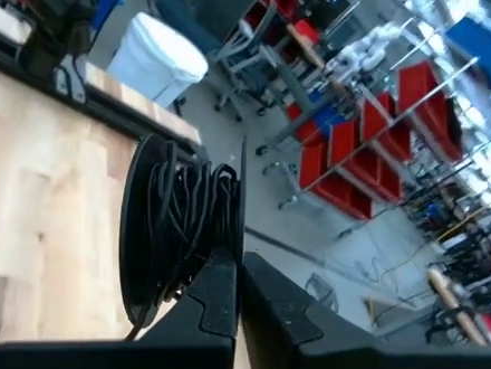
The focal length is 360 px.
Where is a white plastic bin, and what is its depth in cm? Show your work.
Pixel: (159, 65)
Endpoints: (122, 40), (193, 83)
Span in pixels = √((193 − 122)² + (83 − 40)²) = 83 px
Physical span ≈ 38.8 cm
Depth = focal length × physical span / span in pixels = 360 × 38.8 / 83 = 168.3 cm
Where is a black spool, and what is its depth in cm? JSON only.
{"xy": [183, 199], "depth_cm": 12.1}
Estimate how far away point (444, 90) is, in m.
2.836
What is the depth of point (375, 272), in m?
4.029
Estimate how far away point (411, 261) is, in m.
5.154
